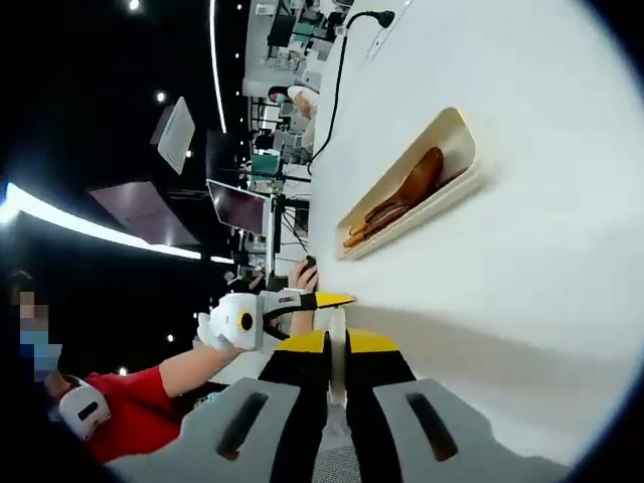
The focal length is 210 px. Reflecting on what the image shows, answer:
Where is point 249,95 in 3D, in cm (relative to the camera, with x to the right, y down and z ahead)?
(-259.2, -431.5, 515.6)

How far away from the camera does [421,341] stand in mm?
148

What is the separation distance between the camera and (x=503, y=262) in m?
0.090

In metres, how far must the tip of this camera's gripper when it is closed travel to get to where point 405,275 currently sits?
0.079

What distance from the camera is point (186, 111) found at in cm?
251.1

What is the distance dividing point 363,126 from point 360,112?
41 millimetres

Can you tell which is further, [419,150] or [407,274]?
[407,274]

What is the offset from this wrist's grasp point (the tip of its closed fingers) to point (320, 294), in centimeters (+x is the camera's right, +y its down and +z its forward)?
(-2.8, 2.4, 14.7)

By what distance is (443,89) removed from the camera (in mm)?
133

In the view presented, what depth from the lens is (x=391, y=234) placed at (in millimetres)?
192

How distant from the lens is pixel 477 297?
106 mm

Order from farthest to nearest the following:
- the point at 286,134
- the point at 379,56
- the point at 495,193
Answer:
the point at 286,134 → the point at 379,56 → the point at 495,193

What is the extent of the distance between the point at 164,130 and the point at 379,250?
11.046 feet

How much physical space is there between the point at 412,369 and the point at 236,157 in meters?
2.153

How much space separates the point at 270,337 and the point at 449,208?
26.4 centimetres

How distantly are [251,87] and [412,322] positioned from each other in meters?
7.163

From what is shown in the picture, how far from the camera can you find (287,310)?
28.0 centimetres

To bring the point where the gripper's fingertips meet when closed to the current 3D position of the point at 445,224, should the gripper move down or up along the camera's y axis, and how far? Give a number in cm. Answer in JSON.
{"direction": "up", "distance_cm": 6.3}

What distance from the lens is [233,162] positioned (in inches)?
72.32

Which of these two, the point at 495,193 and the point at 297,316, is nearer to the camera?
the point at 495,193

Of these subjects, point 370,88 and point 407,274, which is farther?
point 370,88

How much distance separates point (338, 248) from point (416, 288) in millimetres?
154

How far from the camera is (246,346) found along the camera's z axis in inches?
8.82

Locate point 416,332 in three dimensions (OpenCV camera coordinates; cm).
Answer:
(7.0, 8.2, 15.6)

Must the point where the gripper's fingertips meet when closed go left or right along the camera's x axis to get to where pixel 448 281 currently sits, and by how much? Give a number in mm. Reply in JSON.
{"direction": "right", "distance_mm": 70}

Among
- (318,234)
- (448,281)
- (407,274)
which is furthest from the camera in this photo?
(318,234)

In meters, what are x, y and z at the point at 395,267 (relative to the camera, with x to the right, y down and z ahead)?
(0.061, 0.031, 0.197)
